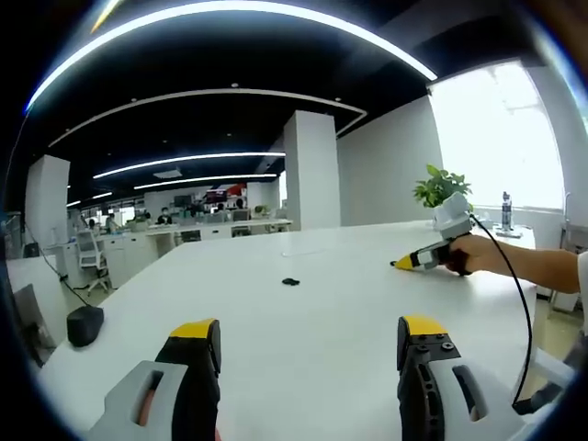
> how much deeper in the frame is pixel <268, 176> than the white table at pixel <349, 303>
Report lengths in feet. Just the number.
17.3
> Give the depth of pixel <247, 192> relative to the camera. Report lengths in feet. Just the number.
17.6
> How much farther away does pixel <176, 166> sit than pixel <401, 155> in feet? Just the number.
6.4
